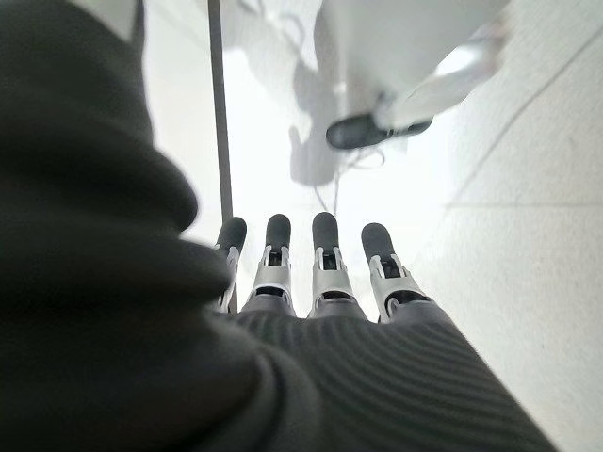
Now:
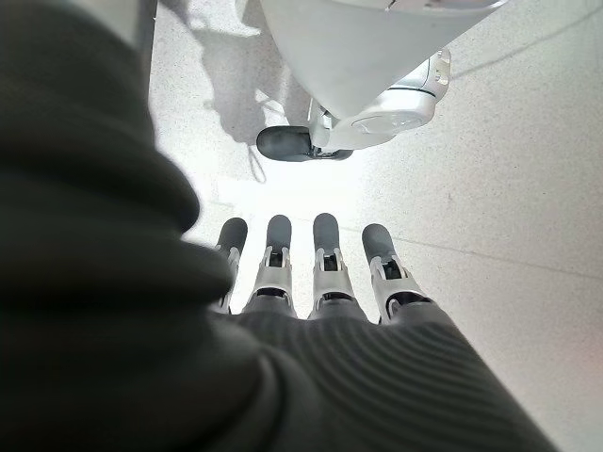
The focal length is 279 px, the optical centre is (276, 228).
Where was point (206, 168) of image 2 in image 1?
[284, 176]
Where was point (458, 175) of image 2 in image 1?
[575, 113]
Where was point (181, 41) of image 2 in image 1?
[247, 73]
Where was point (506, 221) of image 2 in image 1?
out of view
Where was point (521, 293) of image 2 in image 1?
out of view
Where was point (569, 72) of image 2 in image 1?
out of view
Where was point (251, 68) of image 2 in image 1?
[310, 74]
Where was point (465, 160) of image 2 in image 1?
[578, 94]
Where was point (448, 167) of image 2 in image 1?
[559, 106]
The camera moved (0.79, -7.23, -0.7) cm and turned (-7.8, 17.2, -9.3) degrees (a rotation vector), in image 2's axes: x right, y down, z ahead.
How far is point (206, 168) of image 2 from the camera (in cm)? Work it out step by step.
Match in image 1: (284, 176)
Lens distortion: small
Corrected for the turn = (284, 176) rotated by (7.8, -17.2, 9.3) degrees = (210, 128)
Disparity in y = 128 - 168 = -40 px
Pixels from centre = 128 - 228 = -100 px
Depth = (focal length * move down - pixels from centre * move ahead) / disparity = (279 * (-7.23) - (-100) * (-0.7)) / (-40) = (-2017.17 - 70) / (-40) = -2087.17 / (-40) = 52.2 cm
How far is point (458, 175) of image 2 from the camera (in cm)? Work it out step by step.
Match in image 1: (575, 113)
Lens distortion: too large to triangulate
Depth by eye ≈ 49.4 cm
